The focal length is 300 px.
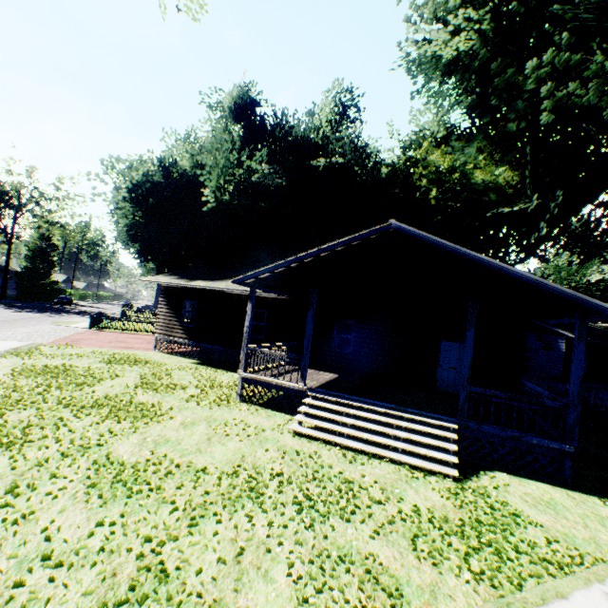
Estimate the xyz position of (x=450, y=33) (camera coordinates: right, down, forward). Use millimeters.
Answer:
(9543, -17573, 19766)

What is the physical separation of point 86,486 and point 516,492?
29.8ft

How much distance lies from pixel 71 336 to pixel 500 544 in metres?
25.5

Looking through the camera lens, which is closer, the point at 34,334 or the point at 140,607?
the point at 140,607

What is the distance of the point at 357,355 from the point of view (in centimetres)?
1491

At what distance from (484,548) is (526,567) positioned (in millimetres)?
581

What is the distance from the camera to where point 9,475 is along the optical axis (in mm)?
5398

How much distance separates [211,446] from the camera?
7465 mm

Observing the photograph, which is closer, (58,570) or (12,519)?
(58,570)

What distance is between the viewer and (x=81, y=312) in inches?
1746

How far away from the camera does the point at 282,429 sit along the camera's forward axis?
9125 millimetres

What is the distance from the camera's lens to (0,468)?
5.55m

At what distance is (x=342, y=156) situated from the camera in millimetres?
26188

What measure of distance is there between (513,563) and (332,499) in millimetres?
2957

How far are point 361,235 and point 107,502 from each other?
28.9ft

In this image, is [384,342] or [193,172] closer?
[384,342]

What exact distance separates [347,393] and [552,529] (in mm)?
5894

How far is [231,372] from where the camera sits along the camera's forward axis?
16.3 metres

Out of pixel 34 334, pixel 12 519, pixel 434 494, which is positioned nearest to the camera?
pixel 12 519

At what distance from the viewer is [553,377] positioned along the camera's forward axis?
23.0m

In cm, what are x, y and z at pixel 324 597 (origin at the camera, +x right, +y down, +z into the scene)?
(26, 368, 382)

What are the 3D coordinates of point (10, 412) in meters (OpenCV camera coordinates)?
(-7.66, 2.84, 7.94)

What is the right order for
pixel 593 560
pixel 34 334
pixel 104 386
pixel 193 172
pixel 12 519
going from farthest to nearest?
pixel 193 172
pixel 34 334
pixel 104 386
pixel 593 560
pixel 12 519
